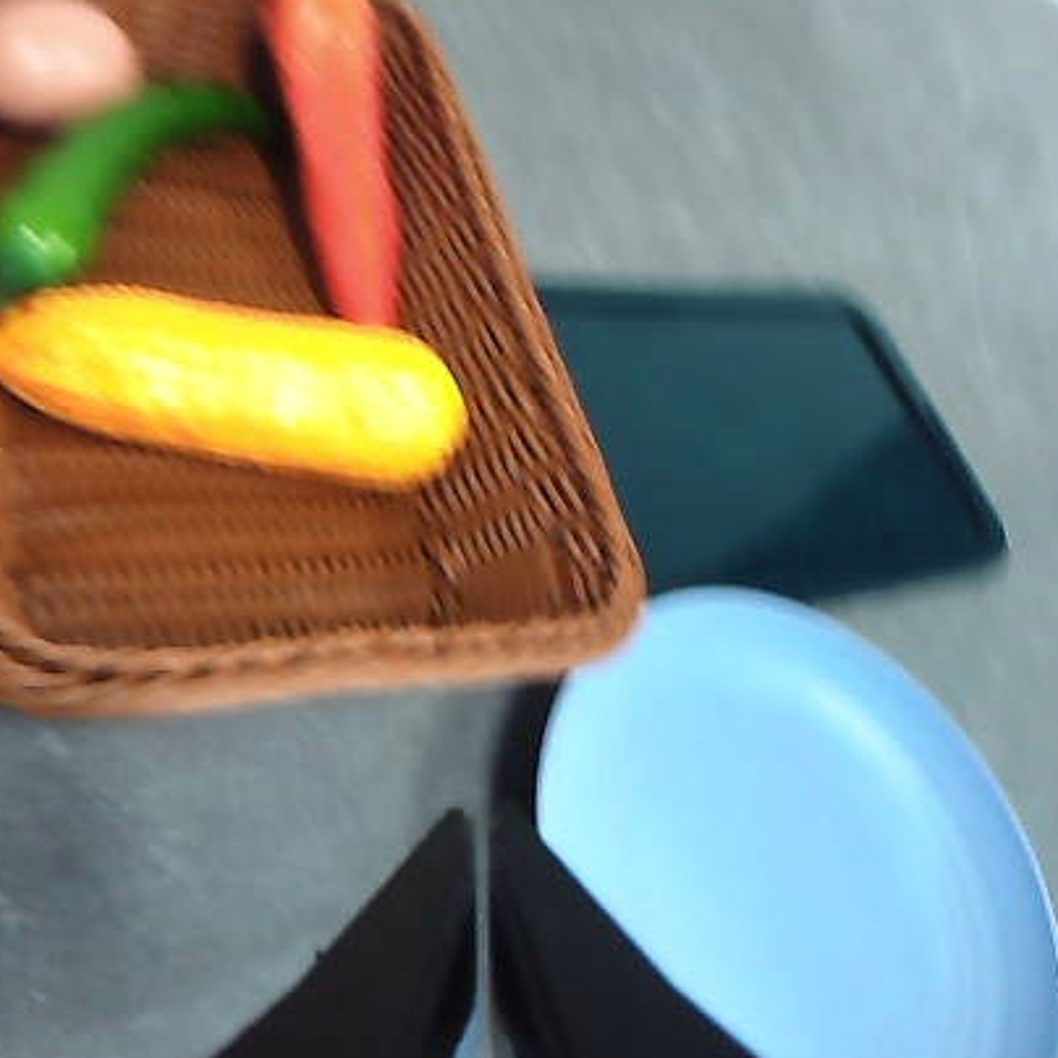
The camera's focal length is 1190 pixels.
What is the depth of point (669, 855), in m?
0.382
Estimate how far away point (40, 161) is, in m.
0.367
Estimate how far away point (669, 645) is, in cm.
40.9
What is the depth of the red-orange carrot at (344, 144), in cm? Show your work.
True size ≈ 3.3 cm
Edge pixels: (296, 155), (386, 136)
Apparent size = √((386 − 296)² + (155 − 136)²) = 92 px
Depth = focal length × true size / apparent size = 1190 × 3.3 / 92 = 42.7 cm
